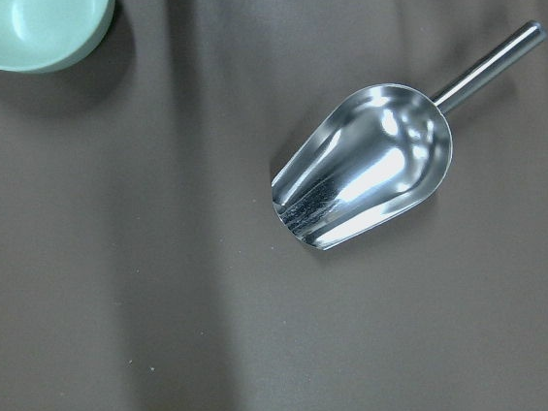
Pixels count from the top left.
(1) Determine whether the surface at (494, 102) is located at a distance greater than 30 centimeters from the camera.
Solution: yes
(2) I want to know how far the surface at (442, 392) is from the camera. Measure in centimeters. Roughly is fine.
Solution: About 37 centimeters.
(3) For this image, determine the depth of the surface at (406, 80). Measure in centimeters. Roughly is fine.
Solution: Depth: 37 centimeters.
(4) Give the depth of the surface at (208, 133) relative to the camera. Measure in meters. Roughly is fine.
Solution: It's about 0.37 meters away.
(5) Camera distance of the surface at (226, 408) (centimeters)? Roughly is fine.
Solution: Looks like 38 centimeters.
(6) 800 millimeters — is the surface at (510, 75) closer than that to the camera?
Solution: yes
